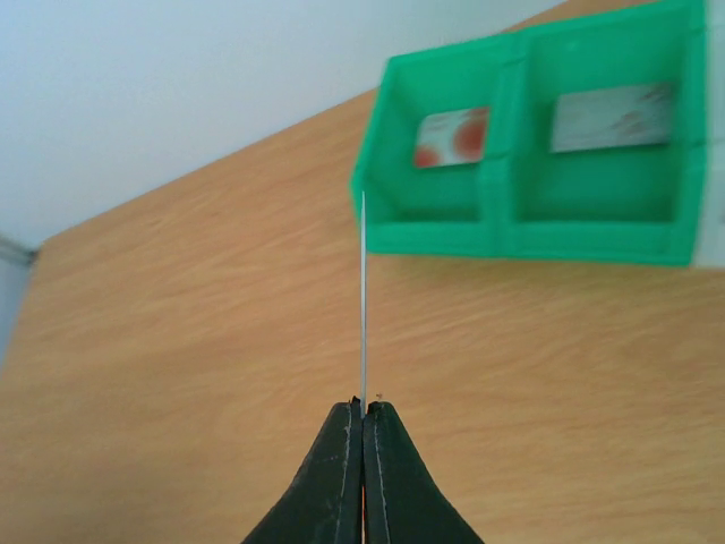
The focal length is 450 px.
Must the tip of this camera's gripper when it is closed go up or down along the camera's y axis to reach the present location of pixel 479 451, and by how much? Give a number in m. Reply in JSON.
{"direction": "down", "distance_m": 0.097}

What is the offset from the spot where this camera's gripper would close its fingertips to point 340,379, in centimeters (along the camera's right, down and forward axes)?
(-1.7, 6.4, 29.9)

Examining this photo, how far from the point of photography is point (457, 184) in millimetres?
415

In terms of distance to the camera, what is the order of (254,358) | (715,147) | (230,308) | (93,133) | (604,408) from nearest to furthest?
(715,147) → (604,408) → (254,358) → (230,308) → (93,133)

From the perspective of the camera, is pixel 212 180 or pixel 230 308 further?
pixel 212 180

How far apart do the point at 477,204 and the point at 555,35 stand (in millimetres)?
142

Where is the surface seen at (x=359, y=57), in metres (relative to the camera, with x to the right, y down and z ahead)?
(0.001, -0.238, 0.498)

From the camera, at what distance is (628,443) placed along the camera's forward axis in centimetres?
27.9

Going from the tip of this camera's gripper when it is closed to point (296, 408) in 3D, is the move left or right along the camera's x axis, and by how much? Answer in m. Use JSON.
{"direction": "left", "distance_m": 0.058}

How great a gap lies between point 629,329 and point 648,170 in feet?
0.416

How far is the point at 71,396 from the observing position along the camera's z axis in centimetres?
56.4

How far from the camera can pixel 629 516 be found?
0.265m

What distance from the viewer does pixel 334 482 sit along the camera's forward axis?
63 mm

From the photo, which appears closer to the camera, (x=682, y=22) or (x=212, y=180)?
(x=682, y=22)

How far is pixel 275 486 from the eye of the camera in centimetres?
38.1

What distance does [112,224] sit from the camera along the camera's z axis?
2.264 feet

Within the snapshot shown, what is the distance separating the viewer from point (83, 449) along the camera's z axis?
51.3cm

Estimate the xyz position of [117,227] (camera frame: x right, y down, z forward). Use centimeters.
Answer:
(-37.1, -6.4, 68.0)

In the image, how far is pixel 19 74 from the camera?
486 mm

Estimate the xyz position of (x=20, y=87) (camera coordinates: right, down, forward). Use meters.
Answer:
(-0.385, -0.206, 0.501)

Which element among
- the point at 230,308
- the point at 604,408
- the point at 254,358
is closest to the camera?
the point at 604,408

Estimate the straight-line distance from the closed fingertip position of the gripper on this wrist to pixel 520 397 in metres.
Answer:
0.259

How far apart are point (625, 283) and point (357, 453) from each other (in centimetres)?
31.2

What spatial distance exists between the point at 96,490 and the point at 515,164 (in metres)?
0.531

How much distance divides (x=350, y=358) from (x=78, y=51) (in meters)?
0.429
